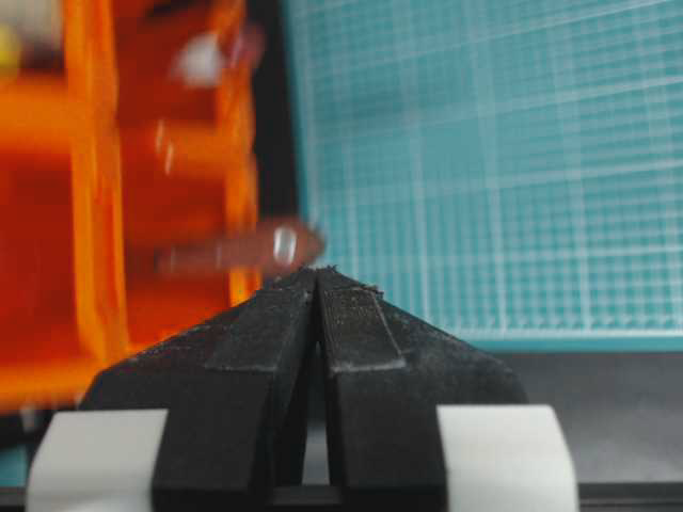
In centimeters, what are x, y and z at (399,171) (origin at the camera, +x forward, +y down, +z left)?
(46.5, -5.5, -4.8)

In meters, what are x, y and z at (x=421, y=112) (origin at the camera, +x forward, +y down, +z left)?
(0.458, -0.094, -0.062)

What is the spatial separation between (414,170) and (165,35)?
7.17 inches

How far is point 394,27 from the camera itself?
18.40 inches

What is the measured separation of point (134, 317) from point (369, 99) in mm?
220

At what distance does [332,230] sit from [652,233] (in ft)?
0.68

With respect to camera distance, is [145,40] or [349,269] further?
[349,269]

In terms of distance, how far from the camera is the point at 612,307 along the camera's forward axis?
40.5 centimetres

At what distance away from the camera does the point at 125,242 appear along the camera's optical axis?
1.313ft

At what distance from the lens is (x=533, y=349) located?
1.388 ft

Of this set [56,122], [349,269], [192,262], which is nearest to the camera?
[56,122]

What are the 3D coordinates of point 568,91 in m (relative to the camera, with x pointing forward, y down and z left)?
(0.419, -0.099, -0.148)

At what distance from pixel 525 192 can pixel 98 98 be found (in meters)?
0.27

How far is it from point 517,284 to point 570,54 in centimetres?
14.6

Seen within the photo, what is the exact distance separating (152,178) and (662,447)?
0.33m

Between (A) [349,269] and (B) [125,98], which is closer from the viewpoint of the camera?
(B) [125,98]

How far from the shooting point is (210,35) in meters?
0.36

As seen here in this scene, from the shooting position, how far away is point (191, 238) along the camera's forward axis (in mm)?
384

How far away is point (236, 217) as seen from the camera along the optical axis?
1.156ft

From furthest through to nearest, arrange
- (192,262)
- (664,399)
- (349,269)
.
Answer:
(349,269), (664,399), (192,262)

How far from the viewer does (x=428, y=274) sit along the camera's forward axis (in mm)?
455

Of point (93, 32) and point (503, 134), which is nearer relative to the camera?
point (93, 32)

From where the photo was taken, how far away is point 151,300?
379mm
